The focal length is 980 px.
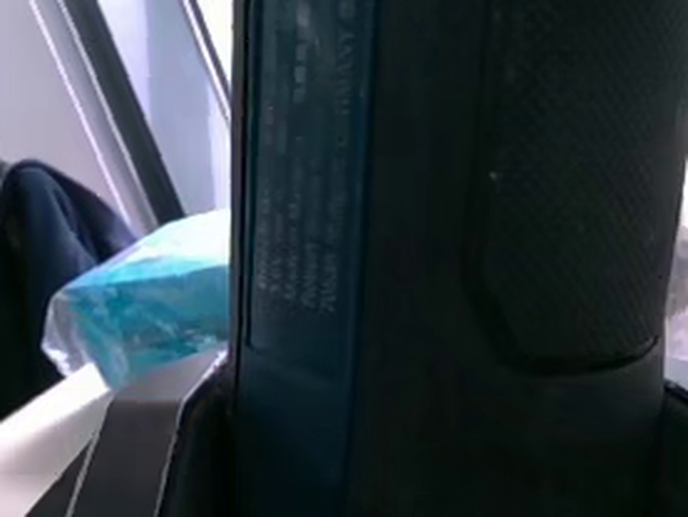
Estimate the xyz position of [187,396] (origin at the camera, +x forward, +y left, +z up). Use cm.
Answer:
(8.1, 1.3, -1.2)

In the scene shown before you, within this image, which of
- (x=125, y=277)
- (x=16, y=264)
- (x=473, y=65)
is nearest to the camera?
(x=473, y=65)

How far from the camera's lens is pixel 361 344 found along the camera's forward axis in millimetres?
69

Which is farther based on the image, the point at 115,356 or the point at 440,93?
the point at 115,356

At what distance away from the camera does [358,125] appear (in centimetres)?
6.6

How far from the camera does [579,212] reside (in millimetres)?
67

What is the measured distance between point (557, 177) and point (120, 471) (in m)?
0.04

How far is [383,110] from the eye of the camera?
0.215ft

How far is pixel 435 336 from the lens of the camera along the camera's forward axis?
0.222 ft

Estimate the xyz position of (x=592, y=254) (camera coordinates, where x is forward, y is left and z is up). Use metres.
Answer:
(0.068, -0.017, 0.000)

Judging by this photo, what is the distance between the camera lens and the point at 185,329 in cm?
62.9

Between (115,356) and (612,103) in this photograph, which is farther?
(115,356)

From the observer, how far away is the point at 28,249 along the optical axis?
3.150ft

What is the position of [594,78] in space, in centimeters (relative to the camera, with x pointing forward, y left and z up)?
(6.5, -1.6, 1.2)

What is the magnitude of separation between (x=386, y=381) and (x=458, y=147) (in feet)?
0.06

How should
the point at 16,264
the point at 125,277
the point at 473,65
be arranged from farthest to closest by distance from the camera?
the point at 16,264 > the point at 125,277 > the point at 473,65

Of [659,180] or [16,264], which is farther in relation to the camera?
[16,264]

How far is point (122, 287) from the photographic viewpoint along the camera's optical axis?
0.64m

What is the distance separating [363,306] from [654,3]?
0.03m

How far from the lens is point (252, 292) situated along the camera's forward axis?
7.5cm
